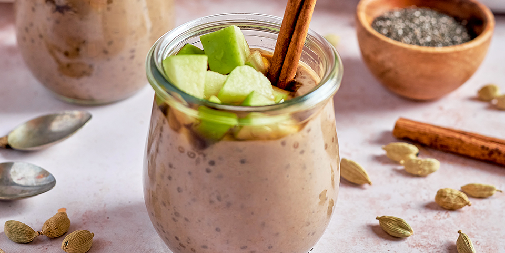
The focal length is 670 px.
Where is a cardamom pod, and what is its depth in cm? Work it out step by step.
Position in the image: (395, 226)
Edge pixels: (375, 218), (412, 233)
Apparent size = √((412 − 375)² + (233 − 218)²) = 40 px
Real size ≈ 1.6 cm
Depth = focal length × real size / apparent size = 670 × 1.6 / 40 = 26.8 cm
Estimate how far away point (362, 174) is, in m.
0.299
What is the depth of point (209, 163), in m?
0.214
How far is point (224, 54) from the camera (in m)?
0.232
